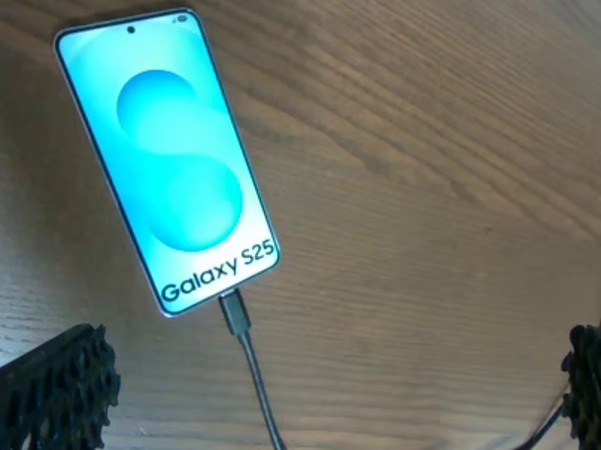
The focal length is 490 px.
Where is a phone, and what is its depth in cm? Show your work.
Pixel: (137, 63)
Edge pixels: (121, 20), (228, 288)
Size in the image = sqrt((228 - 121)**2 + (288 - 20)**2) = 289 px
Physical size ~ 14.5 cm
Depth = focal length * physical size / size in the image = 490 * 14.5 / 289 = 24.6 cm
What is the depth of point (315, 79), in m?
0.300
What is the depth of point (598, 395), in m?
0.088
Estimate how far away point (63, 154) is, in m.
0.224
